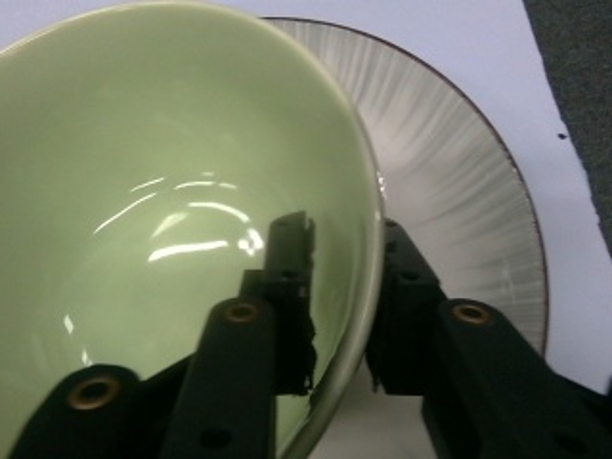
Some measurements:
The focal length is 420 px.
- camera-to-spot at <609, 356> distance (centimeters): 12.3
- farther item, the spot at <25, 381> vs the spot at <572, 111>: spot at <572, 111>
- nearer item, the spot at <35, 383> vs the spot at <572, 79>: spot at <35, 383>
